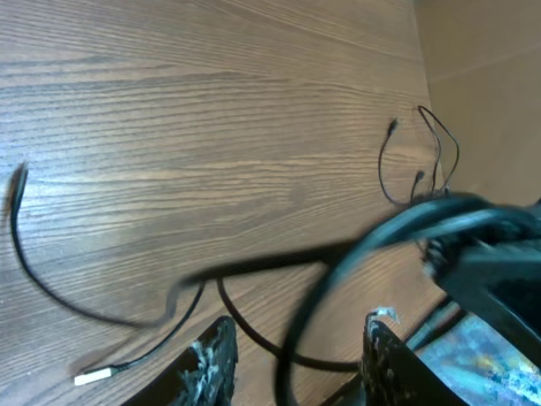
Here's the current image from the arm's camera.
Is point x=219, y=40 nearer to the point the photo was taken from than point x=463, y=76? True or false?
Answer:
true
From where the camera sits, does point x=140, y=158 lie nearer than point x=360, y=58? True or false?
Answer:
true
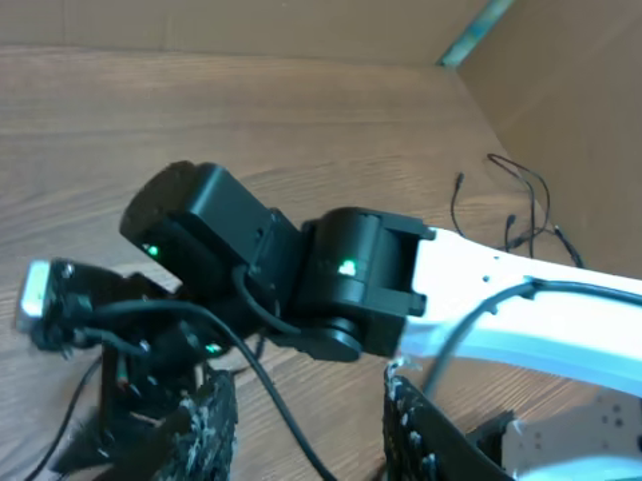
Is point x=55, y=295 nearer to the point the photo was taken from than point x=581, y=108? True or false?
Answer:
true
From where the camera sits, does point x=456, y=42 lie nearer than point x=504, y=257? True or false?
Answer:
false
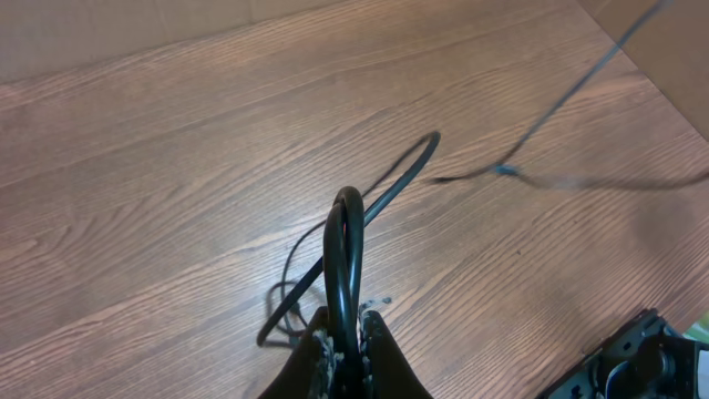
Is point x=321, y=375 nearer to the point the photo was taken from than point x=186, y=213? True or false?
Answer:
true
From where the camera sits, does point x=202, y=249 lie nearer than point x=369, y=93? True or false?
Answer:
true
